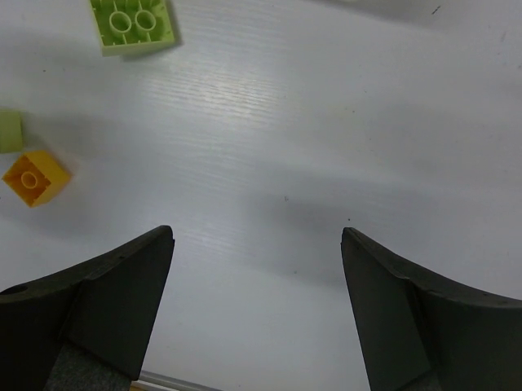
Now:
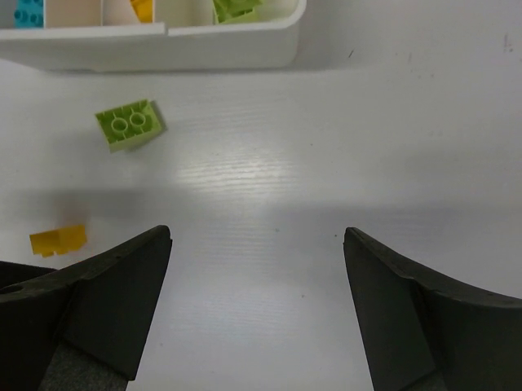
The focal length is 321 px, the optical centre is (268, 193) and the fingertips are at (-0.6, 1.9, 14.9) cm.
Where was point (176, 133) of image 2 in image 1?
[190, 51]
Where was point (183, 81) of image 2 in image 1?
out of view
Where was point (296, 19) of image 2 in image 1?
out of view
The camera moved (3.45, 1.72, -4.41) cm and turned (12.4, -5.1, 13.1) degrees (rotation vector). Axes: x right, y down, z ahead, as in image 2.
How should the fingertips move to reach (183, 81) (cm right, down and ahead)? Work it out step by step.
Same point in image 1: out of view, so can't triangulate
Depth by eye ≈ 28.8 cm
Right of the camera = (x - centre x) · depth / focal length = (183 - 268) · 28.8 / 321 = -7.6 cm
Down from the camera = (y - centre y) · depth / focal length = (81 - 193) · 28.8 / 321 = -10.0 cm
Offset = (right, down, depth) - fingertips = (-7.6, -10.0, 28.8) - (-0.6, 1.9, 14.9) = (-7.0, -11.9, 13.9) cm
Would the fingertips close on that exact spot? no
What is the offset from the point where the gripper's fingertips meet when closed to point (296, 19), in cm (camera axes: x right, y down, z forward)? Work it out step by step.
Same point in image 1: out of view, so can't triangulate
Depth by eye ≈ 18.2 cm
Right of the camera = (x - centre x) · depth / focal length = (296 - 268) · 18.2 / 321 = 1.6 cm
Down from the camera = (y - centre y) · depth / focal length = (19 - 193) · 18.2 / 321 = -9.9 cm
Offset = (right, down, depth) - fingertips = (1.6, -9.9, 18.2) - (-0.6, 1.9, 14.9) = (2.2, -11.8, 3.3) cm
Would the fingertips close on that exact spot? no
